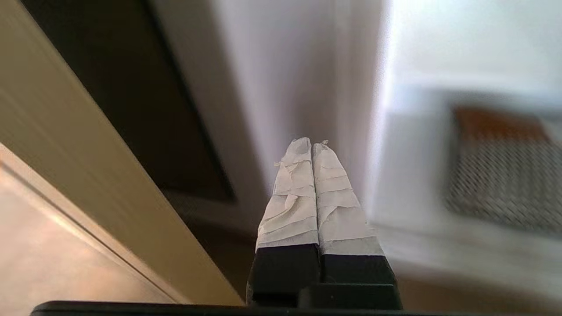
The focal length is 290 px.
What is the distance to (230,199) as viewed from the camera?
750 millimetres

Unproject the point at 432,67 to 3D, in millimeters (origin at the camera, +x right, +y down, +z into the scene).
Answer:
(253, -160, 477)

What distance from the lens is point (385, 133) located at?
0.590 metres

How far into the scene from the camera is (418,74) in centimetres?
48.6

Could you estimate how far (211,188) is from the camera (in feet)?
2.433

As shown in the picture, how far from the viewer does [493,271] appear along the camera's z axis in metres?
0.670

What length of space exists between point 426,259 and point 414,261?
30 mm

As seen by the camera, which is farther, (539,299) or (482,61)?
(539,299)

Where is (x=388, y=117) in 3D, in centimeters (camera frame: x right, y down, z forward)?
(20.9, -8.8, 55.5)

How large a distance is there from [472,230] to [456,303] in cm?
18.7

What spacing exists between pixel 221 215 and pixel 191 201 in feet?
0.322

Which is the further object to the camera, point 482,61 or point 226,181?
point 226,181

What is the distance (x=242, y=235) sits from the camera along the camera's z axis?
33.99 inches

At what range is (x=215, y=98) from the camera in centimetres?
50.3

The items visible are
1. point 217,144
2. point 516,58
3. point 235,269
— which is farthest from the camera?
point 235,269

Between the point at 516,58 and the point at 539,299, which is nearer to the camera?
the point at 516,58

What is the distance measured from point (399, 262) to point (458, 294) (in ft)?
0.518

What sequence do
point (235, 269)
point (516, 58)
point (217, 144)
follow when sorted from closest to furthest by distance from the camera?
1. point (516, 58)
2. point (217, 144)
3. point (235, 269)

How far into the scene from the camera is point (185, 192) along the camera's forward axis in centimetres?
81.3

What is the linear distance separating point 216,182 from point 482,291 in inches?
27.45

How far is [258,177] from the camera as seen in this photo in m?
0.634

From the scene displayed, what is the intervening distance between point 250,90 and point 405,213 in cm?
55.6

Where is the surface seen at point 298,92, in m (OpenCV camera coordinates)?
(0.026, -0.106, 0.433)
